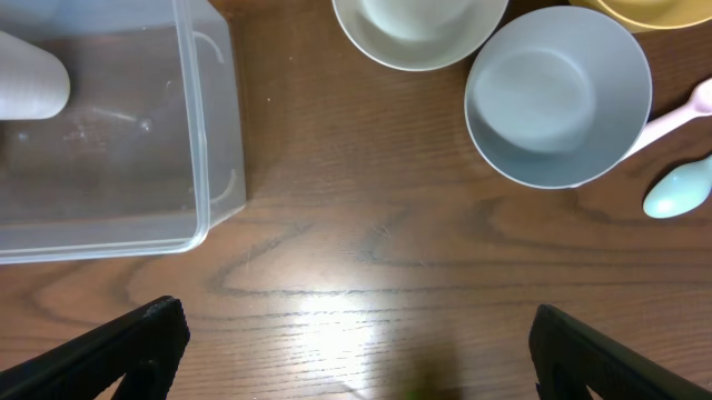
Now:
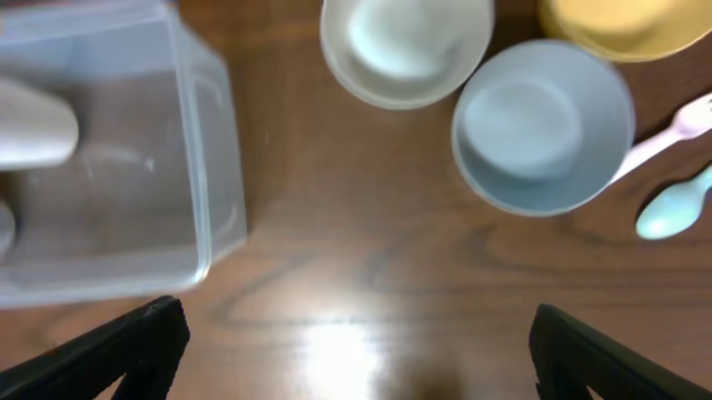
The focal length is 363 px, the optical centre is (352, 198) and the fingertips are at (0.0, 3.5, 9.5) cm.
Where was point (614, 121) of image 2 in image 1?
[632, 95]
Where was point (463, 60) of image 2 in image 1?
[478, 24]
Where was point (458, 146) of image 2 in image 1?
[468, 117]
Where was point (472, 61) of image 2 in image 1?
[488, 26]
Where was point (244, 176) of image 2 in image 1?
[244, 139]
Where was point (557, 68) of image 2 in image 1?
[576, 37]
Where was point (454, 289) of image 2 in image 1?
[455, 263]
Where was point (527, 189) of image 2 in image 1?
[536, 164]
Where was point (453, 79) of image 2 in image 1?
[467, 44]
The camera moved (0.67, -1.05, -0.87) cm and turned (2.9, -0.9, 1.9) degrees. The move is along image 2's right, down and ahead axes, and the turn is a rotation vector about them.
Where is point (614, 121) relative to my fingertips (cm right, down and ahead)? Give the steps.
Same point in image 1: (632, 95)
Lens distortion: small
Without the rotation = (632, 95) rotated by (-2.9, 0.9, -1.9) degrees = (634, 104)
Shift in x = 634 − 614 = 20 px
Pixels from centre = 634 − 352 = 282 px
Depth = (focal length × move right − pixels from centre × move ahead) ÷ shift = (363 × 0.67 − 282 × (-0.87)) ÷ 20 = (243.21 − (-245.34)) ÷ 20 = 488.55 ÷ 20 = 24.4 cm
Right of the camera ≈ 17.9 cm
Down from the camera ≈ -5.2 cm
Offset = (right, down, depth) − fingertips = (17.9, -5.2, 24.4) − (0.0, 3.5, 9.5) = (17.9, -8.7, 14.9) cm
If I closed now, would that point be between the fingertips? no
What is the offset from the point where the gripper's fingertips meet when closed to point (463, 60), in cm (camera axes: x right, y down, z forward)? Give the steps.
Same point in image 1: (478, 24)
Lens distortion: small
Without the rotation = (478, 24) rotated by (-2.9, 0.9, -1.9) degrees = (476, 41)
Shift in y = 41 − 60 = -19 px
Pixels from centre = 41 − 198 = -157 px
Depth = (focal length × move down − pixels from centre × move ahead) ÷ shift = (363 × (-1.05) − (-157) × (-0.87)) ÷ (-19) = (-381.15 − 136.59) ÷ (-19) = -517.74 ÷ (-19) = 27.2 cm
Right of the camera = (x − centre x) × depth ÷ focal length = (463 − 352) × 27.2 ÷ 363 = 8.3 cm
Down from the camera = (y − centre y) × depth ÷ focal length = (60 − 198) × 27.2 ÷ 363 = -10.3 cm
Offset = (right, down, depth) − fingertips = (8.3, -10.3, 27.2) − (0.0, 3.5, 9.5) = (8.3, -13.8, 17.7) cm
If I closed now, would that point be between the fingertips? no
